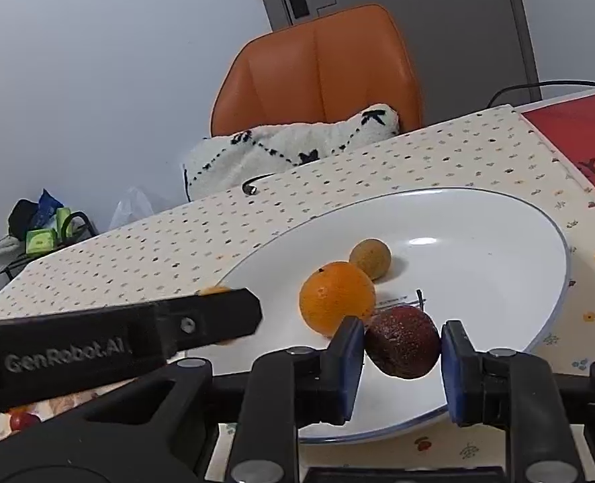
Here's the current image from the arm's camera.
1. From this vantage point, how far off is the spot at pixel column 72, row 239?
185.8 cm
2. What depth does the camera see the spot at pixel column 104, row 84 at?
175.8 cm
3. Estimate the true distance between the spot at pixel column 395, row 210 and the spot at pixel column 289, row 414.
26.5 cm
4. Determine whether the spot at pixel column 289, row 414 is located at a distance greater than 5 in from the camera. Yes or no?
no
